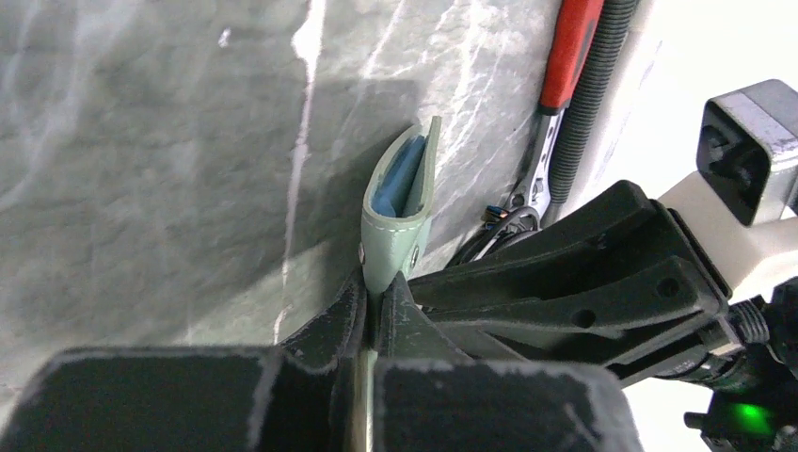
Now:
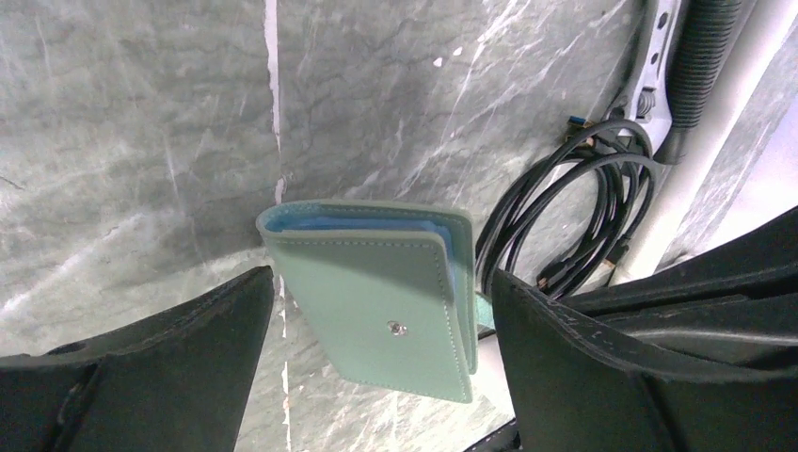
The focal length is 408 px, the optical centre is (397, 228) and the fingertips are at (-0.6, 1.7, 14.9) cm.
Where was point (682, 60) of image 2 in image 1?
[559, 155]
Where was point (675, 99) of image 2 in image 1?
[553, 183]
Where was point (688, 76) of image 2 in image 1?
[562, 167]
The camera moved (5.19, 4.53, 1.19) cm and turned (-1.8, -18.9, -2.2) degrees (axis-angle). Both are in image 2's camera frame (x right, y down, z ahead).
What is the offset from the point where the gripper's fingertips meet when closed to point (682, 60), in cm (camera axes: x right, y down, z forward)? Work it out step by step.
In image 1: (559, 155)
Lens distortion: small
With the camera's turn undone = (559, 155) rotated by (1.8, 18.9, 2.2) degrees = (752, 134)
Disparity in y = 134 - 60 = 74 px
Pixels from centre = 134 - 228 = -94 px
Depth = (focal length · move down - pixels from centre · move ahead) / disparity = (408 · 4.53 - (-94) · 1.19) / 74 = (1848.24 - (-111.86)) / 74 = 1960.1 / 74 = 26.5 cm
Right of the camera ≈ 18.8 cm
Down from the camera ≈ -11.1 cm
From the fingertips = (right, down, depth) - fingertips = (18.8, -11.1, 26.5) - (-0.6, 1.7, 14.9) = (19.4, -12.8, 11.6) cm
Between the fingers? no
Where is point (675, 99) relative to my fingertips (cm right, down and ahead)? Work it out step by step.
In image 1: (553, 183)
Lens distortion: small
With the camera's turn undone = (553, 183) rotated by (1.8, 18.9, 2.2) degrees = (741, 169)
Disparity in y = 169 - 99 = 70 px
Pixels from centre = 169 - 228 = -59 px
Depth = (focal length · move down - pixels from centre · move ahead) / disparity = (408 · 4.53 - (-59) · 1.19) / 70 = (1848.24 - (-70.21)) / 70 = 1918.45 / 70 = 27.4 cm
Right of the camera ≈ 18.9 cm
Down from the camera ≈ -8.8 cm
From the fingertips = (right, down, depth) - fingertips = (18.9, -8.8, 27.4) - (-0.6, 1.7, 14.9) = (19.5, -10.5, 12.5) cm
Between the fingers? no
